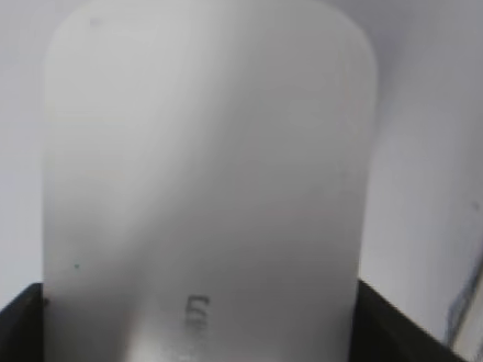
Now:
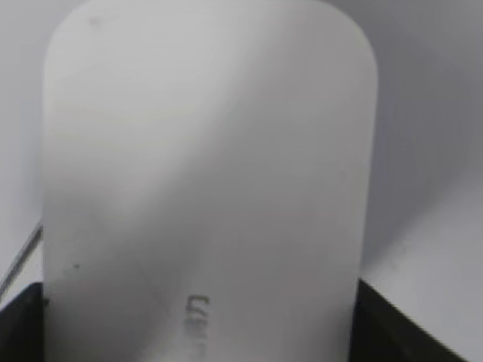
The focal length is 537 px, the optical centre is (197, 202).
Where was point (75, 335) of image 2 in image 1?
moved
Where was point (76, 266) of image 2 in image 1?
moved
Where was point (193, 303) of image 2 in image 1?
moved
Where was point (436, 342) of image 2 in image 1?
on the gripper
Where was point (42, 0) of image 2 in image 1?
out of view
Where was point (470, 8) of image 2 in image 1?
out of view
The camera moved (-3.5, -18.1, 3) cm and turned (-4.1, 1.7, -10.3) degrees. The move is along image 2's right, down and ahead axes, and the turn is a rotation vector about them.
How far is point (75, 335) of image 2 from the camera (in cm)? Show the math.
Same point in image 1: it moved, so can't triangulate
Depth ≈ 10.5 cm
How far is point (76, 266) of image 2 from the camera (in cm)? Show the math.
Same point in image 1: it moved, so can't triangulate
Depth ≈ 10.3 cm
